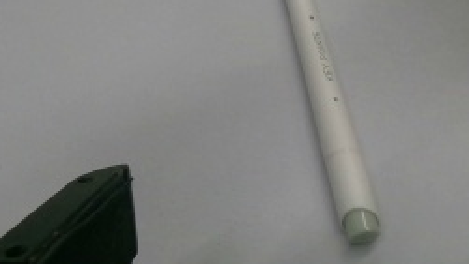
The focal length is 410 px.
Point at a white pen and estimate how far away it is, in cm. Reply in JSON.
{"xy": [350, 186], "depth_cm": 13.0}
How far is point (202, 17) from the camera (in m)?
0.191
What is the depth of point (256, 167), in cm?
14.6
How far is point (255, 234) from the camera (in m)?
0.131
